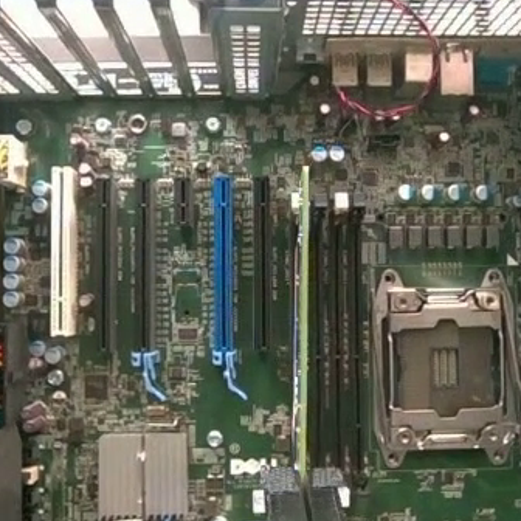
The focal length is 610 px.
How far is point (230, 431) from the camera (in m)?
0.320
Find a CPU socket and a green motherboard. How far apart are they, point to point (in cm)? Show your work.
CPU socket: pixel (444, 396), depth ≈ 32.1 cm
Green motherboard: pixel (337, 205), depth ≈ 30.8 cm
Difference across the image ≈ 11.5 cm
Depth difference = 32.1 - 30.8 = 1.3 cm
Total distance = √(difference across the image² + depth difference²) = √(11.5² + 1.3²) = 11.6 cm
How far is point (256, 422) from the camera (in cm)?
32.1
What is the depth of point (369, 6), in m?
0.265
